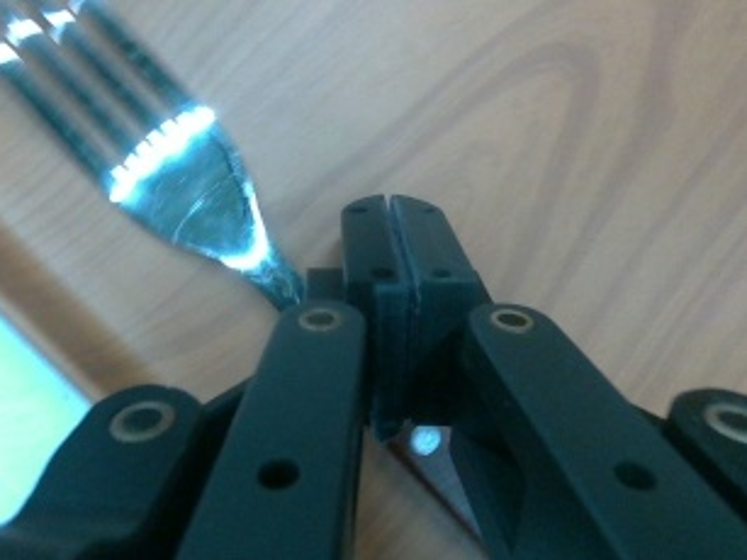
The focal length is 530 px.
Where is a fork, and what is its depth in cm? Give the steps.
Location: (144, 140)
Opposite edges: (91, 173), (178, 88)
Apparent size = √((178 - 91)² + (173 - 88)²) = 122 px
True size ≈ 2.3 cm
Depth = focal length × true size / apparent size = 530 × 2.3 / 122 = 10.0 cm
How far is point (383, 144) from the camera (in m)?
0.108
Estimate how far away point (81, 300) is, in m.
0.099
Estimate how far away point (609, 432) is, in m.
0.060
